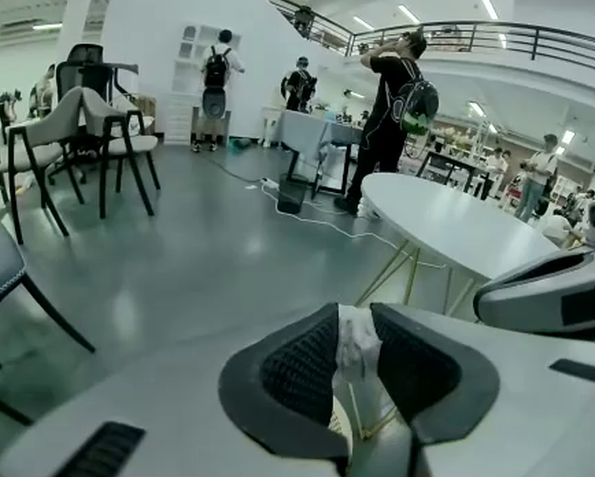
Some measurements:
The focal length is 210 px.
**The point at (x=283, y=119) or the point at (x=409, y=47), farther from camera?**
the point at (x=283, y=119)

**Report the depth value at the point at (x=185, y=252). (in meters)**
Depth: 1.20 meters.

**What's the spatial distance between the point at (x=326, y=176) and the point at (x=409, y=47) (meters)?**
approx 2.06 meters

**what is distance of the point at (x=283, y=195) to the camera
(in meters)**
It's about 2.02 meters away.

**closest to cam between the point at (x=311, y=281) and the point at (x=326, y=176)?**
It's the point at (x=311, y=281).

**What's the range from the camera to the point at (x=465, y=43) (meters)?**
About 2.38 meters from the camera.

